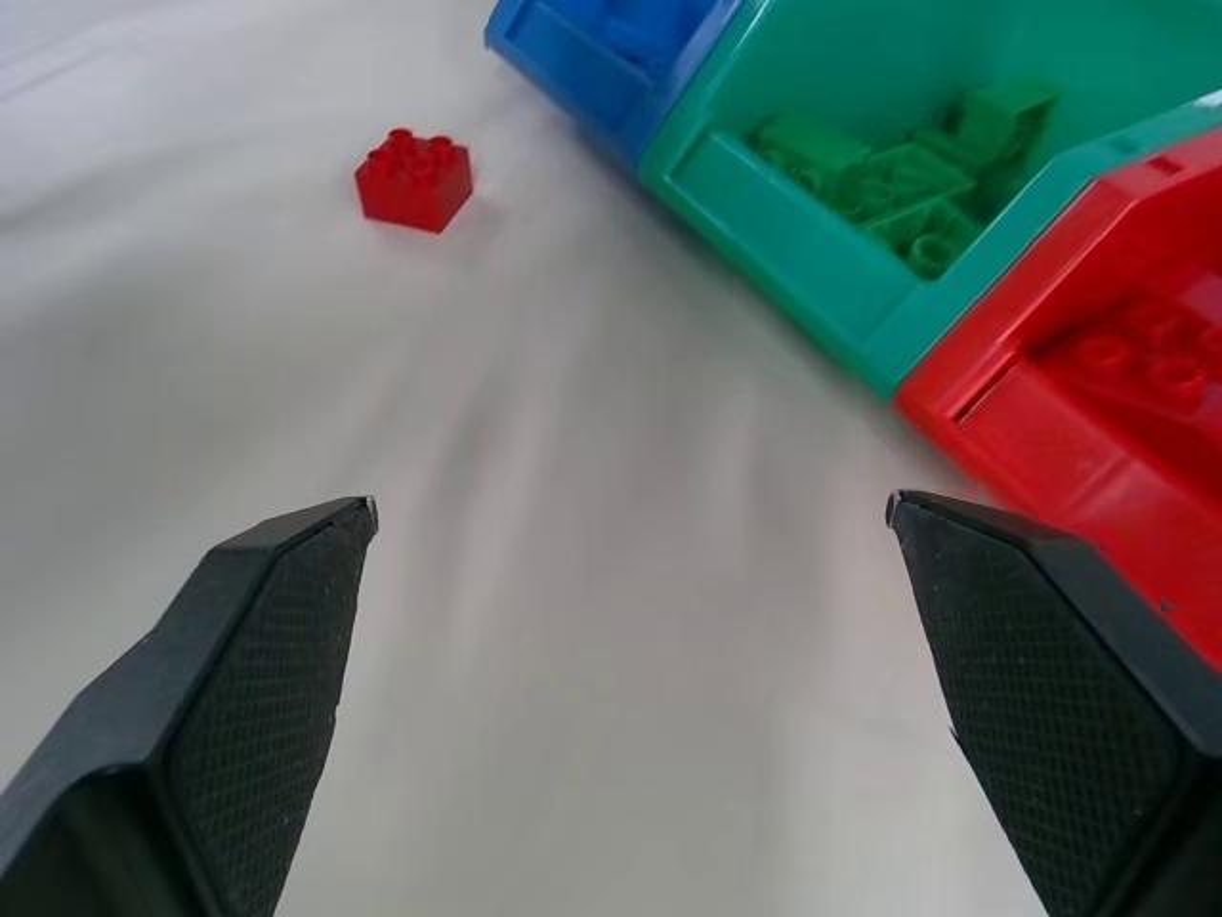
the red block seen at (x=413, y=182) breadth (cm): 4.0
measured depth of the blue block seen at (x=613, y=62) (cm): 26.0
